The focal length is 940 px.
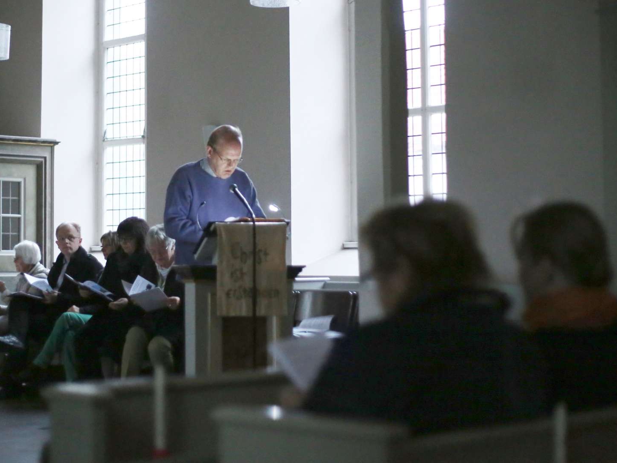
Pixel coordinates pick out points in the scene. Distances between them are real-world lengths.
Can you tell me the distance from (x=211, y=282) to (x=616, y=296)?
2.92 metres

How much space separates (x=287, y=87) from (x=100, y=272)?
2.34 metres

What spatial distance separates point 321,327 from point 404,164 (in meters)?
1.70

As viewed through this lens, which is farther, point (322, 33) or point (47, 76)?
point (47, 76)

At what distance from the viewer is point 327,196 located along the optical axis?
28.3 feet

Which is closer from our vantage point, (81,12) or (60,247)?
(60,247)

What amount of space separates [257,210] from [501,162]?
146 cm

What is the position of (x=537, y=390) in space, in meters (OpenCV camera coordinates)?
(0.43, 0.30, 1.78)

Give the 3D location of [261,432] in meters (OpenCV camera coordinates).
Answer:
(-0.08, 0.33, 1.53)

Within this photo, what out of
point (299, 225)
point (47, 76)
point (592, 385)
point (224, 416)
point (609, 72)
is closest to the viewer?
point (224, 416)

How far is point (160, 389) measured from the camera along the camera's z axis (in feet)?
6.46

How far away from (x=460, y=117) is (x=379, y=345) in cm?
357

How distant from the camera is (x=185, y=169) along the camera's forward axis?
526cm

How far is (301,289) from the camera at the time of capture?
797cm

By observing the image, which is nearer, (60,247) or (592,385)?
(592,385)

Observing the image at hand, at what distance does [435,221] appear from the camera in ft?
5.39

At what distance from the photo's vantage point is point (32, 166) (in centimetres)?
980

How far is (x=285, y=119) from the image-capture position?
838cm

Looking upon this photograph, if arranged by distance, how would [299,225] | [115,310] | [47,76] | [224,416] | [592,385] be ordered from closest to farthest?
1. [224,416]
2. [592,385]
3. [115,310]
4. [299,225]
5. [47,76]

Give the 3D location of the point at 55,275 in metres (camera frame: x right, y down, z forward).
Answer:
(-2.05, 0.36, 7.66)

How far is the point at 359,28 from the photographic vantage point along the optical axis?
7810mm

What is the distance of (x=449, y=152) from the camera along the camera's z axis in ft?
16.4

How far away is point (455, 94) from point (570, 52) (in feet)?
2.17
